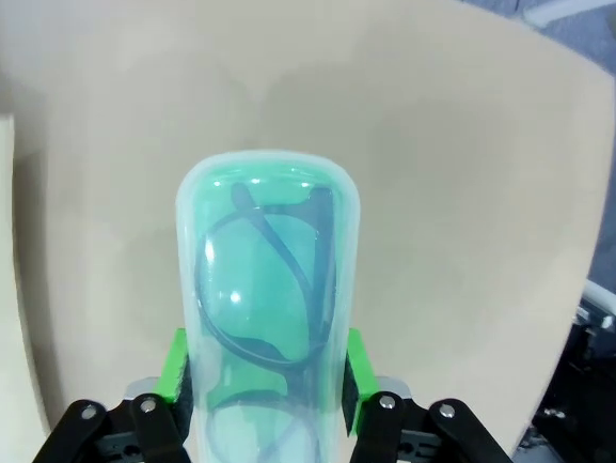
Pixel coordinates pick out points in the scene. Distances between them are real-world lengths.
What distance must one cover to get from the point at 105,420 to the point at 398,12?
8.65 inches

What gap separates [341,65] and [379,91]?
0.024 meters

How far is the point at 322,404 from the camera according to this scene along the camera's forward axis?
13.1 cm

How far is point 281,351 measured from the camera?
128 mm

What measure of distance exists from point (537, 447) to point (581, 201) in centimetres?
169.2

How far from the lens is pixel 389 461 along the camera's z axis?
3.06 inches

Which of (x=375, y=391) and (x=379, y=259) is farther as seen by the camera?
(x=379, y=259)

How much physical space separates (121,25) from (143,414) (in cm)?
18.5

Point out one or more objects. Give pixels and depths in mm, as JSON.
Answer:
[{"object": "mint green case", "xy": [266, 325], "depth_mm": 127}]

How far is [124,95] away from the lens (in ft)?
0.580

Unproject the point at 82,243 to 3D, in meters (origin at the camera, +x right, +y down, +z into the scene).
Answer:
(-0.127, 0.006, 0.193)

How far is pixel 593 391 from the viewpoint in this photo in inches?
40.34

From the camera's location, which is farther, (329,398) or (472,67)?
(472,67)

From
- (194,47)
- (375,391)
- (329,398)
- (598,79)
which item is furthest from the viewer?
(598,79)

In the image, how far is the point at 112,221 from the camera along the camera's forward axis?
0.192m

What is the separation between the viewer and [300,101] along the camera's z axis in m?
0.188

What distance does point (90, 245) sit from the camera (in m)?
0.193

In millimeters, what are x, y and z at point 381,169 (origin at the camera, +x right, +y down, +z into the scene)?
(39, -33, 201)
